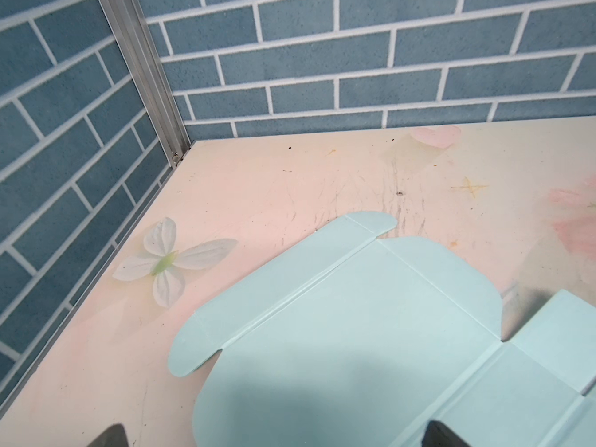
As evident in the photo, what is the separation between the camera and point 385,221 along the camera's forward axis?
0.912ft

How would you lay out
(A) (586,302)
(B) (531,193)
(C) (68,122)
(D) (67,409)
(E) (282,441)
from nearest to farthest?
1. (E) (282,441)
2. (D) (67,409)
3. (A) (586,302)
4. (B) (531,193)
5. (C) (68,122)

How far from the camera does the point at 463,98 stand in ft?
1.34

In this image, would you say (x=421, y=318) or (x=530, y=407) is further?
(x=421, y=318)

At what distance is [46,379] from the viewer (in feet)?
0.65

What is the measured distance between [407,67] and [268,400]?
1.256 ft

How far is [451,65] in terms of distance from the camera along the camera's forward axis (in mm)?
390

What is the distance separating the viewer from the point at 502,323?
198mm

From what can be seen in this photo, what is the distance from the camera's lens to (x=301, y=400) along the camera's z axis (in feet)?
0.57

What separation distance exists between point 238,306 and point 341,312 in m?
0.08

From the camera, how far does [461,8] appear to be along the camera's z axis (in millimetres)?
357

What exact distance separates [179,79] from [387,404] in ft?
1.51

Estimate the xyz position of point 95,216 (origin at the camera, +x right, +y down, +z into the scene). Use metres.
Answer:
(-0.243, -0.007, 0.340)

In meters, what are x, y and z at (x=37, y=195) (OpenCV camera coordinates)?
(-0.254, -0.026, 0.275)

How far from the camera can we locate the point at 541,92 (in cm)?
39.3

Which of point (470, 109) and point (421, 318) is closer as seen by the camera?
point (421, 318)

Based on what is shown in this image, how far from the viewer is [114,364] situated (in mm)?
200

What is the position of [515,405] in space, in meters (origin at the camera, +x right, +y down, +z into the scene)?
(0.118, 0.093, 0.162)

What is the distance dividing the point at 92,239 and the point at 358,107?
0.37 metres

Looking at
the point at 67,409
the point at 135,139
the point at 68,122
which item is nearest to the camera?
the point at 67,409

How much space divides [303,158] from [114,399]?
0.29m

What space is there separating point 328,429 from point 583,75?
44.5 centimetres
